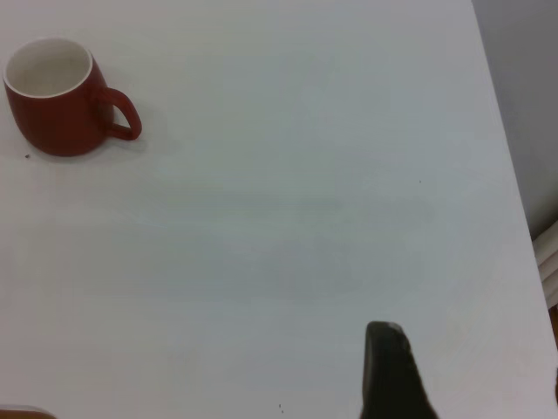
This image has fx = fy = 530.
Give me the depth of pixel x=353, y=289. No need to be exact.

50 centimetres.

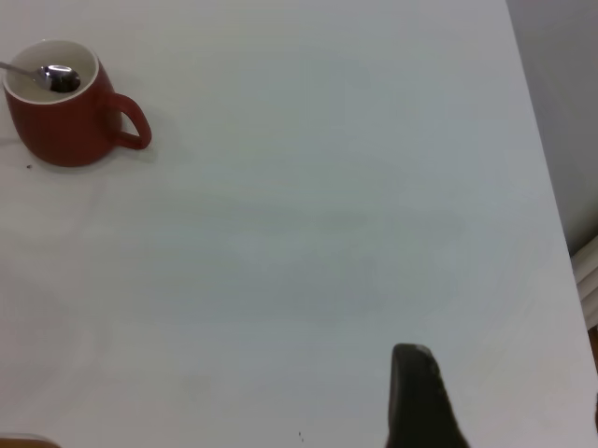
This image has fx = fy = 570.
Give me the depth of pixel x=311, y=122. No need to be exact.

60 centimetres.

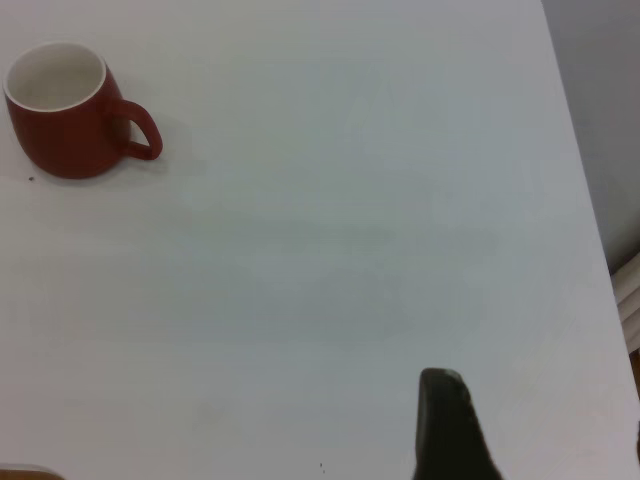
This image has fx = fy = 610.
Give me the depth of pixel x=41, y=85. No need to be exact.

52 centimetres.

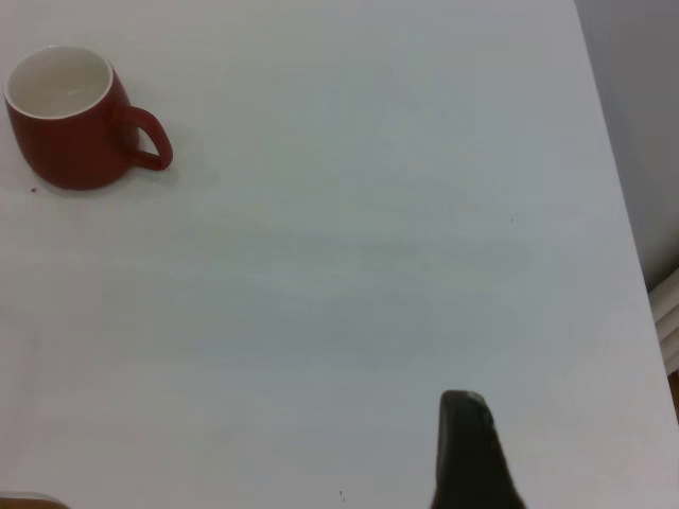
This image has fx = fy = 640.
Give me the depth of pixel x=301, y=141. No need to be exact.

59 centimetres.

